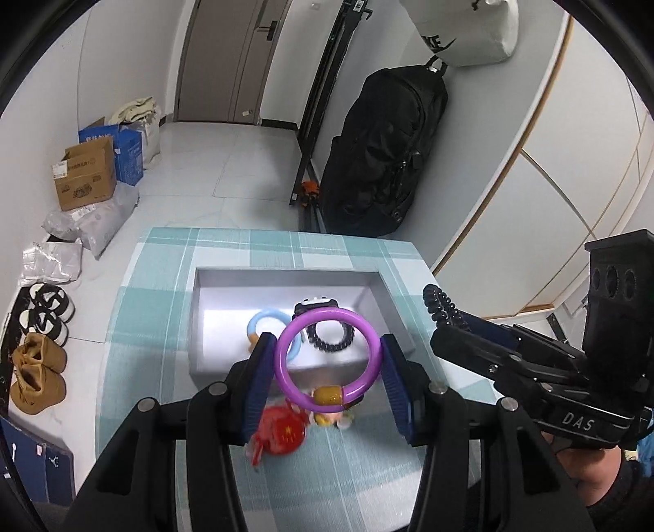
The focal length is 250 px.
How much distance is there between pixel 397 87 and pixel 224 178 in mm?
1127

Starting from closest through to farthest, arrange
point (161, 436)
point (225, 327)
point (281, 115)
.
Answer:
1. point (161, 436)
2. point (225, 327)
3. point (281, 115)

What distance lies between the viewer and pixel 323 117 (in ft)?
4.049

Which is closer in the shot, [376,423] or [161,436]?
[161,436]

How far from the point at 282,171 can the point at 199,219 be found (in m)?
0.706

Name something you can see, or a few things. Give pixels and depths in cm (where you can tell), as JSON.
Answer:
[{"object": "red ornament", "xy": [282, 434], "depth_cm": 17.1}, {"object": "table", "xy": [135, 368], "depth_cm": 17.1}, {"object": "purple bangle", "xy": [325, 315]}, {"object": "grey tray", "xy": [282, 282], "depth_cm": 24.0}, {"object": "light blue ring", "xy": [266, 321]}, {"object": "black backpack", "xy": [380, 156], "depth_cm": 45.1}]

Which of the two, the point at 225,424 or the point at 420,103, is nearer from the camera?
the point at 225,424

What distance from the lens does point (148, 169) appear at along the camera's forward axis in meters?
1.112

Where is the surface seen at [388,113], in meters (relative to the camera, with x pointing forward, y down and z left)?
(0.400, -0.320, -0.120)

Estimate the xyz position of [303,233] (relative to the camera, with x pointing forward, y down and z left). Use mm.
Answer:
(375, -69, 34)

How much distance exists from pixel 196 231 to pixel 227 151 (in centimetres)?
152.3

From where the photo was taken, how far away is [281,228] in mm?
1070

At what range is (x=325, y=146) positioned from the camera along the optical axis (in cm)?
119.7

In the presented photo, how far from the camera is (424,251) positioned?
1.735 ft

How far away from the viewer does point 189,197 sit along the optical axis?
1.041 metres

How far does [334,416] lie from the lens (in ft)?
0.617

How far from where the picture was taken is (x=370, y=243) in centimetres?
40.6

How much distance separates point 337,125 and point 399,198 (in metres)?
0.770
